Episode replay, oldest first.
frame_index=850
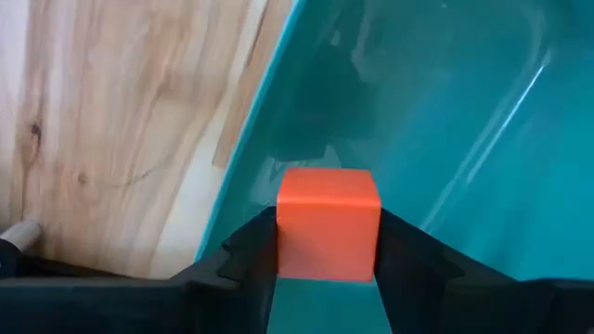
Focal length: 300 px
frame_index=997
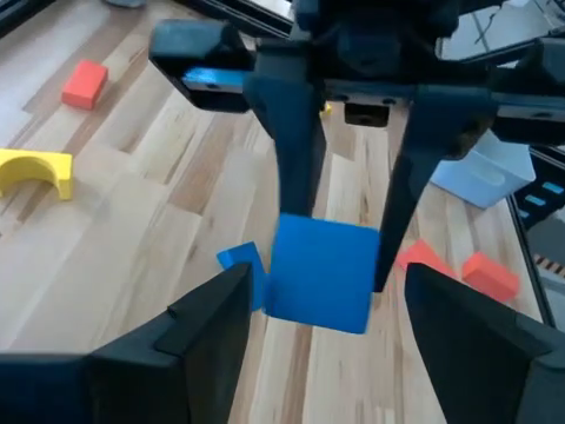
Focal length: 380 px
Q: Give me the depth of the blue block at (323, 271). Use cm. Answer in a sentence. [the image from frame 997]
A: The z-distance from the camera to the blue block at (323, 271) is 11.1 cm.
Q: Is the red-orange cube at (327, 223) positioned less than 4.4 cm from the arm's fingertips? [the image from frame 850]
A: Yes
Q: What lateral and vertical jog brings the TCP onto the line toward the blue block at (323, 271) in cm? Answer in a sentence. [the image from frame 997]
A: Centering the claw on the blue block at (323, 271) means moving it 0.4 cm to the left and 0.2 cm up.
